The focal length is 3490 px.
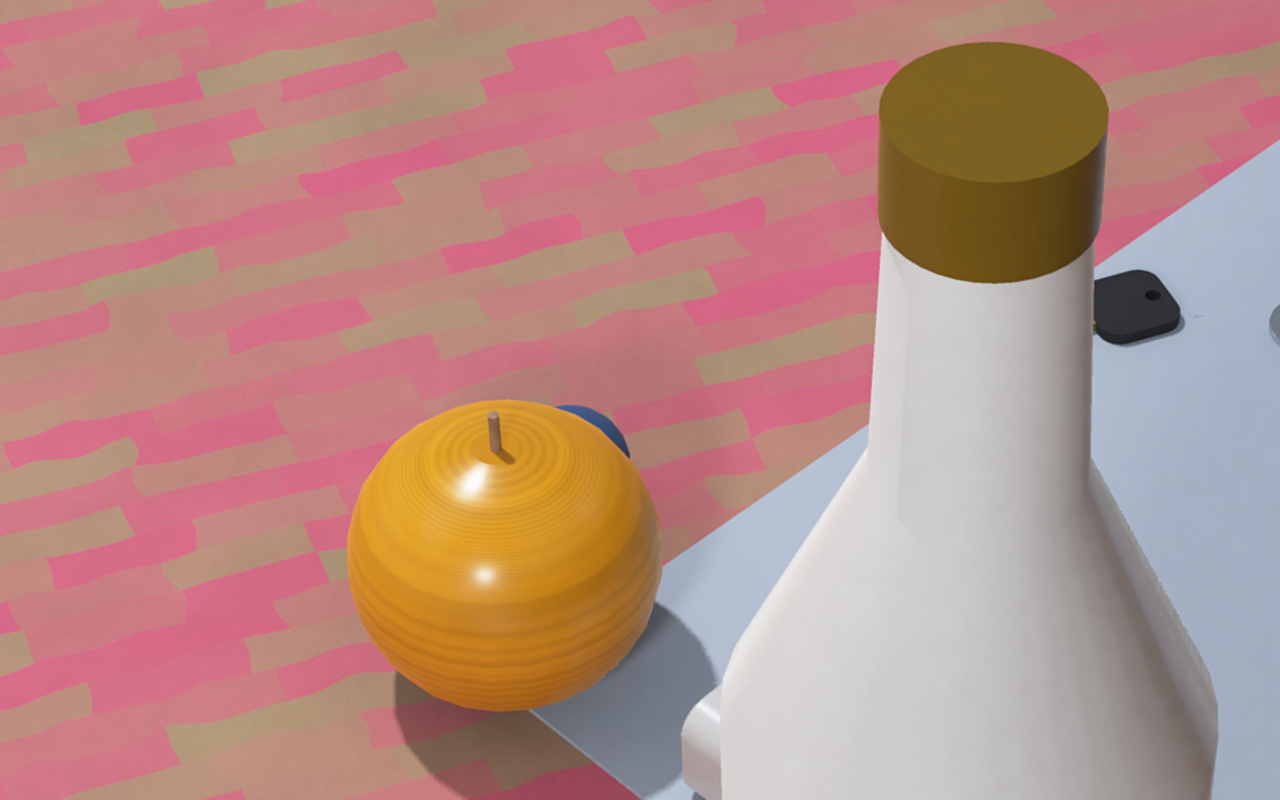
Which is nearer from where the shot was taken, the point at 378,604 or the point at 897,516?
the point at 897,516

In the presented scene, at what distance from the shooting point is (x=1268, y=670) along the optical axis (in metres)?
0.79

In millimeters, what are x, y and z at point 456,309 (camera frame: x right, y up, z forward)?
(-47, 23, 892)

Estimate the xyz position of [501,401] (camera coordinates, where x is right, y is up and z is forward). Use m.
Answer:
(-0.031, 0.000, 0.776)

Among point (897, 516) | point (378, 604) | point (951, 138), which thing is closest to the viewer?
point (951, 138)

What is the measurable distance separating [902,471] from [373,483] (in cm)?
29.5

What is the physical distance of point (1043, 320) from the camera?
0.46 meters

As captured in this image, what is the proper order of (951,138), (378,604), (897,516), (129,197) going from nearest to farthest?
1. (951,138)
2. (897,516)
3. (378,604)
4. (129,197)

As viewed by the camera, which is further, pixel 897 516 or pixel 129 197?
pixel 129 197

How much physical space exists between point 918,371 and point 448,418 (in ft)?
1.01

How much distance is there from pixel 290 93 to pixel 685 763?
282 millimetres

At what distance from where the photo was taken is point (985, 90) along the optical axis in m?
0.46

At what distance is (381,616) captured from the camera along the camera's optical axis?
0.76m

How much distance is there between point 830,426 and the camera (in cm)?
85.5

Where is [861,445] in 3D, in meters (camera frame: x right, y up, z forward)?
(0.054, -0.011, 0.848)

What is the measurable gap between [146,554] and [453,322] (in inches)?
4.21

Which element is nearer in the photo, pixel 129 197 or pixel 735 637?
pixel 735 637

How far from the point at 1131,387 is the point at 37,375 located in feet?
0.90

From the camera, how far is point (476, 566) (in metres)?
0.74

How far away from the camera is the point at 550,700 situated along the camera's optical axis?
76.8 centimetres

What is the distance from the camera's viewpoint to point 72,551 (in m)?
0.83

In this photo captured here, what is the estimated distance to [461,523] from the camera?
29.38 inches
